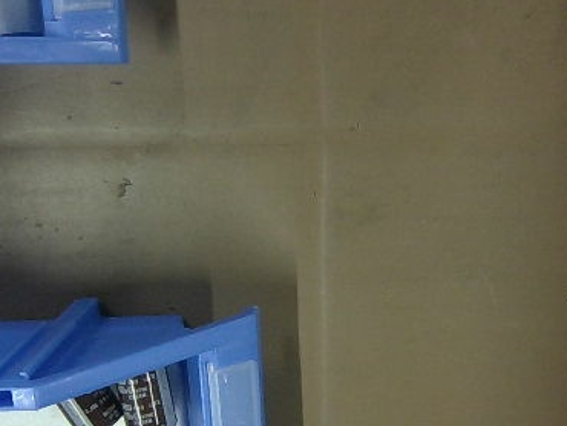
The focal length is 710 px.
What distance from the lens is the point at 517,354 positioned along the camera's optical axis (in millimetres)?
443

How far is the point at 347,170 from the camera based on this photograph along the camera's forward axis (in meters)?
0.42

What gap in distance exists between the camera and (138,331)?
16.17 inches

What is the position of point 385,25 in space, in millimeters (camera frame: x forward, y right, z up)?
(403, 57, 105)

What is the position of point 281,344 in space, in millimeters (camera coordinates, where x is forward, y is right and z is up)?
(444, -1, -83)

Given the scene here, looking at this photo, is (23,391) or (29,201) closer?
(23,391)

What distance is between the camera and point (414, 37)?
1.325 feet

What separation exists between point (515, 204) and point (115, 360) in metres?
0.25

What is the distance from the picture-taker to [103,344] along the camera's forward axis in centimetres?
39.1

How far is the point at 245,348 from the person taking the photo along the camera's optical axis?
1.200 ft

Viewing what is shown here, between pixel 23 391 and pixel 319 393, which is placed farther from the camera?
pixel 319 393

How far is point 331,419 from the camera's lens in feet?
1.49

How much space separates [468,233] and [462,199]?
21 millimetres

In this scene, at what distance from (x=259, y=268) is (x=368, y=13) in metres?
0.16

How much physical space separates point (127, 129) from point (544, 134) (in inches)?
9.54

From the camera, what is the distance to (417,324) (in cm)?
43.9

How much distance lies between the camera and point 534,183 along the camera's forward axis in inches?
16.50

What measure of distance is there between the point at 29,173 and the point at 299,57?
6.74 inches

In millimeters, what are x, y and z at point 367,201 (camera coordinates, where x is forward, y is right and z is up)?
(423, 50, 7)

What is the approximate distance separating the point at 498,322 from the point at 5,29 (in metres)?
0.33
